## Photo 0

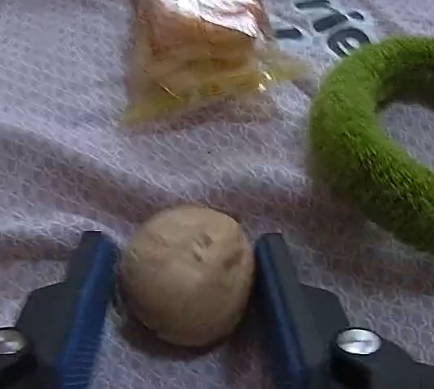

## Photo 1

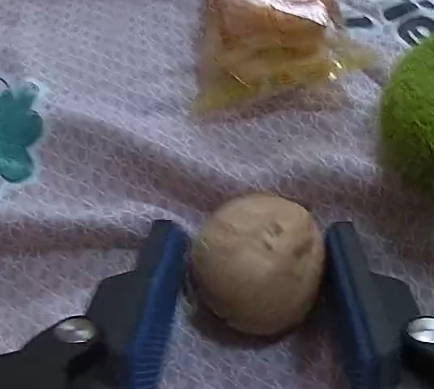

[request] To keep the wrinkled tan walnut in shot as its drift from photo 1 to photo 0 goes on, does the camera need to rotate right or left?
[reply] left
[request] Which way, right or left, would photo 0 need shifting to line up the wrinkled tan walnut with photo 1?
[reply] right
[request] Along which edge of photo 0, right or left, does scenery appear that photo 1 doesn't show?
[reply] right
